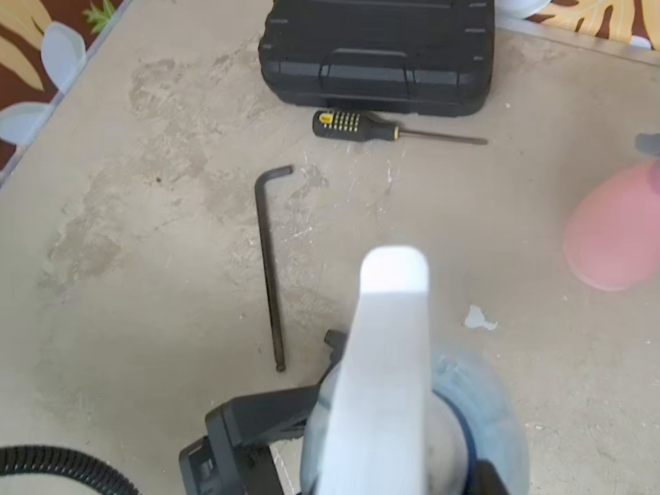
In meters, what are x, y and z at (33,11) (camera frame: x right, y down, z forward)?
(-0.360, -0.274, 0.624)

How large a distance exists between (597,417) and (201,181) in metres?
0.457

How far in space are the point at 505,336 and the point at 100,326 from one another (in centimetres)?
40.3

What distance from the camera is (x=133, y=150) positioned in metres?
0.574

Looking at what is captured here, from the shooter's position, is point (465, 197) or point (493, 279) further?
point (465, 197)

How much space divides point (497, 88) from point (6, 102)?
60.3 cm

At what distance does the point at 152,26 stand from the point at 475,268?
1.691 ft

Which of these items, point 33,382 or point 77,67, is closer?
point 33,382

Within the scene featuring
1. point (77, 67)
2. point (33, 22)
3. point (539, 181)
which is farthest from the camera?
point (77, 67)

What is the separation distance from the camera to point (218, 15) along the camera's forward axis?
0.620 m

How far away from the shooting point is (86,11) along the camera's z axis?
68.0 cm

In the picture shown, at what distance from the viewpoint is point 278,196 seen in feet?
1.673

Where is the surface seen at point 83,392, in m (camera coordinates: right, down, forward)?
(-0.231, 0.129, 0.490)

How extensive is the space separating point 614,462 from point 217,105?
538 millimetres

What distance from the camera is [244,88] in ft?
1.868

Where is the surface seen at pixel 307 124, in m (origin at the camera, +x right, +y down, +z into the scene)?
(-0.022, -0.133, 0.533)

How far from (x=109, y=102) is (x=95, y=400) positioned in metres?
0.332

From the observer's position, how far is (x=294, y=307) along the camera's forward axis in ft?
1.529

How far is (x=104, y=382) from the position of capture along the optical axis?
488mm

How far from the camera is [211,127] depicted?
0.560 m

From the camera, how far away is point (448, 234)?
1.482ft

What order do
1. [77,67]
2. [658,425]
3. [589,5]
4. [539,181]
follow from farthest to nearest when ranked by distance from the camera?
[77,67], [589,5], [539,181], [658,425]
